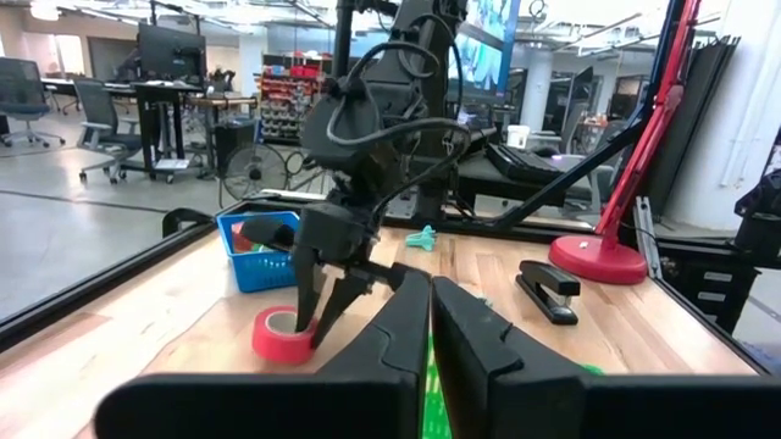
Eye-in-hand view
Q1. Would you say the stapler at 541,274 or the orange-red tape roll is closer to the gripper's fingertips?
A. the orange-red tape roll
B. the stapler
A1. A

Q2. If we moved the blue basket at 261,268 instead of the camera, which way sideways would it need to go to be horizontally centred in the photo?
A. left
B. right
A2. B

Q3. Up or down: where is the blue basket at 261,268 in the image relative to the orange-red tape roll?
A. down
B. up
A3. B

